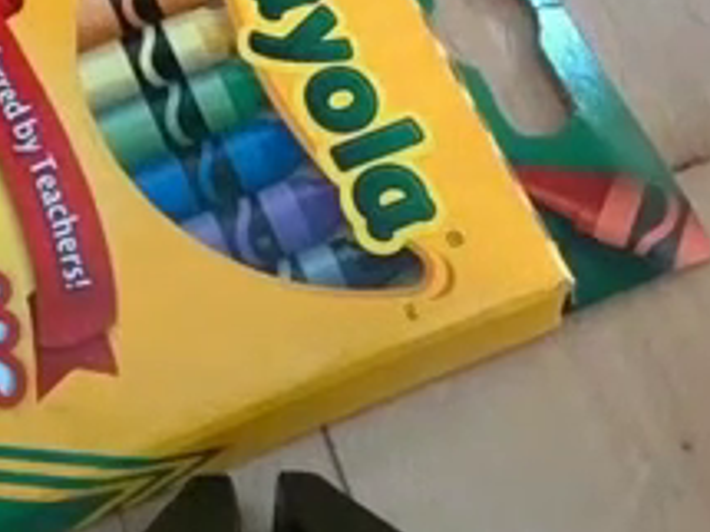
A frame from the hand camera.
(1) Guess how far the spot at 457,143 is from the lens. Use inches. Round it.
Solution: 5 in
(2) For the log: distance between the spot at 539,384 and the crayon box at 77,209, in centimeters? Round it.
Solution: 5 cm
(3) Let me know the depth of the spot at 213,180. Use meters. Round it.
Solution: 0.11 m
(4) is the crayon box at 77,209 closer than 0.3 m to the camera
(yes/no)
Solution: Yes
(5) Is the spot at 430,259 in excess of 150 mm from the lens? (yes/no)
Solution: No
